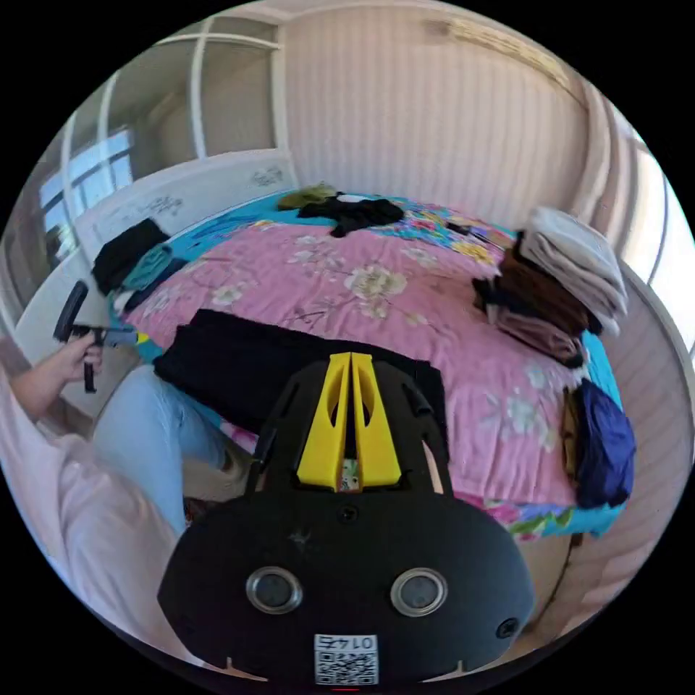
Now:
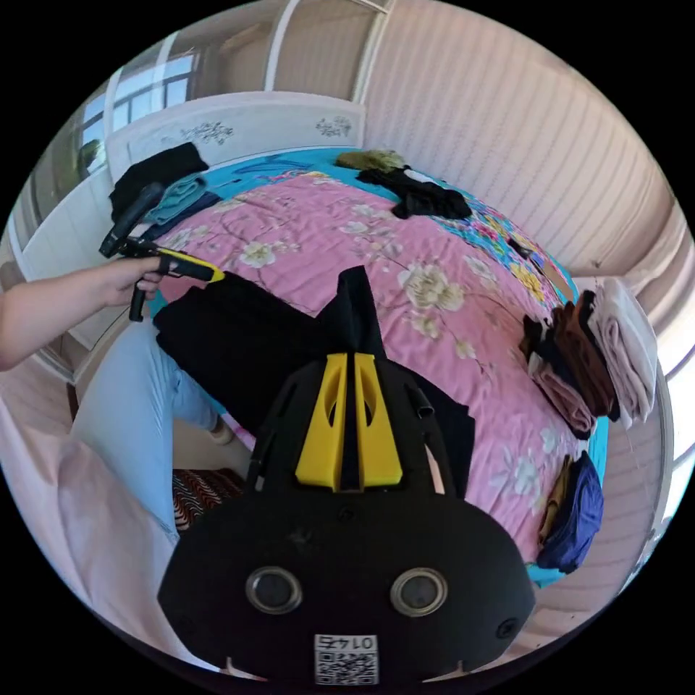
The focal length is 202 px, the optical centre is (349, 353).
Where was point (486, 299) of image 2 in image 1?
[429, 276]
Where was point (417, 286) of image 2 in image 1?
[363, 284]
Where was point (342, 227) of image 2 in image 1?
[291, 258]
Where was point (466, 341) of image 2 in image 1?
[416, 312]
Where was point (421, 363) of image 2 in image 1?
[376, 338]
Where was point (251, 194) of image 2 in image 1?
[211, 252]
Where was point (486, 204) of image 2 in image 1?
[421, 201]
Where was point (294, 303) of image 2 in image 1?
[262, 321]
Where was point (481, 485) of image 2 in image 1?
[470, 430]
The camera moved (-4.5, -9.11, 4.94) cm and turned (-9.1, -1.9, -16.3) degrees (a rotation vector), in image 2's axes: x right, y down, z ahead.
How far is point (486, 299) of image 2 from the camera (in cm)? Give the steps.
Same point in image 1: (429, 276)
Lens distortion: too large to triangulate
Depth ≈ 47.6 cm
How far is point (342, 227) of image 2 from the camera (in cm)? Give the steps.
Same point in image 1: (291, 258)
Lens distortion: too large to triangulate
Depth ≈ 51.6 cm
